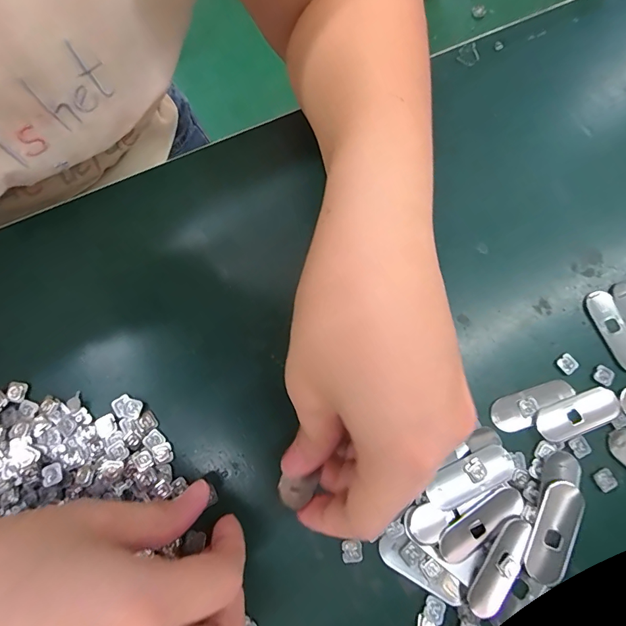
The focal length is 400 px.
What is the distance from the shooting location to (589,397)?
0.750ft

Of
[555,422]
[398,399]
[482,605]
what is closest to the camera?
[398,399]

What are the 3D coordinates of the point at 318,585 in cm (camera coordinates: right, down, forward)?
(0.3, 13.8, 20.3)

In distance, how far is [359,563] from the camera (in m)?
0.205

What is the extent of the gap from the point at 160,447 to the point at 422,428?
0.495 ft

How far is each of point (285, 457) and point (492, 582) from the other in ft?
0.410

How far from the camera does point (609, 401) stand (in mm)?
228

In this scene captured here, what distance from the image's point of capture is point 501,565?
20.3cm

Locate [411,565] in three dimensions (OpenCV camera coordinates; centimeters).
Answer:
(5.0, 12.8, 20.5)

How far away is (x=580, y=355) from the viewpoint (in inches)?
9.28

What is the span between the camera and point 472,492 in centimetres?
21.1

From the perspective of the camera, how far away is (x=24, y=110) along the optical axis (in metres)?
0.198

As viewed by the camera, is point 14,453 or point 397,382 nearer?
point 397,382

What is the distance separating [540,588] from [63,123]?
34.7 cm

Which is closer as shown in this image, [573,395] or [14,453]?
[14,453]

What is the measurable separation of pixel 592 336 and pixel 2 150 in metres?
0.347

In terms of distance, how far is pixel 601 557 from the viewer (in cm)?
21.1

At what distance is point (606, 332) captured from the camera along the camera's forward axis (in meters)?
0.239

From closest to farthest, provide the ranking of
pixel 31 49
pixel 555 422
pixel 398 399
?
pixel 398 399 → pixel 31 49 → pixel 555 422

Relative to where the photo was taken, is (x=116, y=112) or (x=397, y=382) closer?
(x=397, y=382)

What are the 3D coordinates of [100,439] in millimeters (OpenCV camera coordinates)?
(-115, 68, 212)

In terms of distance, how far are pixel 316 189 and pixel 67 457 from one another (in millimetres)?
216

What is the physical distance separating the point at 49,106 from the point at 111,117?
0.033 metres
